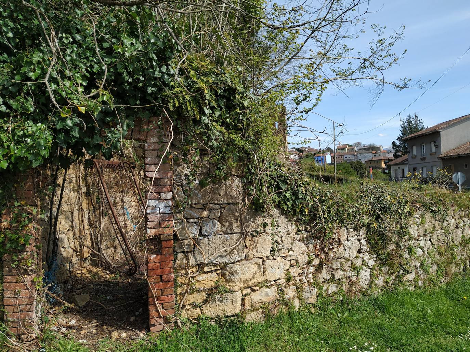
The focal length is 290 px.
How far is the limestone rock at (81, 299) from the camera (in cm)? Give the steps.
Endpoints: (72, 299), (90, 299)
Actual size ≈ 26.9 cm
Size in pixels = 90 − 72 = 18 px
Depth = focal length × actual size ÷ size in pixels = 290 × 26.9 ÷ 18 = 433.4 cm
